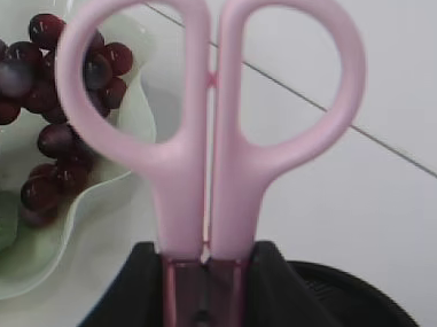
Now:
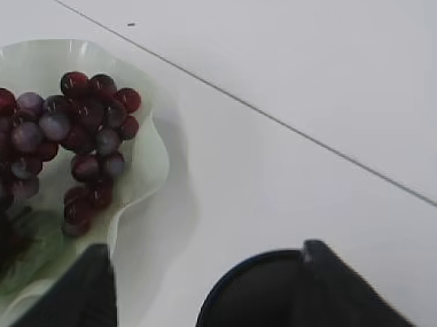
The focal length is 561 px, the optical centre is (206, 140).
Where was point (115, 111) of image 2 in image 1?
[96, 69]
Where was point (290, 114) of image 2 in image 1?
[323, 92]
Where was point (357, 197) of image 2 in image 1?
[405, 203]
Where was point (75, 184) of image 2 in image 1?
[45, 160]
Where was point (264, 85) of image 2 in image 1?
[293, 56]
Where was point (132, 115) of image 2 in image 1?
[121, 77]
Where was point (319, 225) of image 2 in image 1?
[351, 235]
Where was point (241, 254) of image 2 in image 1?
hidden
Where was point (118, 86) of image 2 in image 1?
[106, 39]
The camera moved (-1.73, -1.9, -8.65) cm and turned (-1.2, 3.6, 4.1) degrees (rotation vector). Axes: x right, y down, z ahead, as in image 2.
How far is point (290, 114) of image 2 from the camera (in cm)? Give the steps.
Same point in image 1: (323, 92)
Lens distortion: small
Corrected for the turn = (323, 92) rotated by (1.2, -3.6, -4.1) degrees = (283, 74)
Disparity in y = 74 − 114 = -40 px
Pixels from centre = 74 − 140 = -66 px
Depth = (focal length × move down − pixels from centre × move ahead) / disparity = (561 × (-1.9) − (-66) × (-8.65)) / (-40) = (-1065.9 − 570.9) / (-40) = -1636.8 / (-40) = 40.9 cm
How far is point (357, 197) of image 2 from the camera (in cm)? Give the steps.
Same point in image 1: (405, 203)
Lens distortion: small
Corrected for the turn = (405, 203) rotated by (1.2, -3.6, -4.1) degrees = (369, 177)
Disparity in y = 177 − 197 = -20 px
Pixels from centre = 177 − 140 = 37 px
Depth = (focal length × move down − pixels from centre × move ahead) / disparity = (561 × (-1.9) − 37 × (-8.65)) / (-20) = (-1065.9 − (-320.05)) / (-20) = -745.85 / (-20) = 37.3 cm
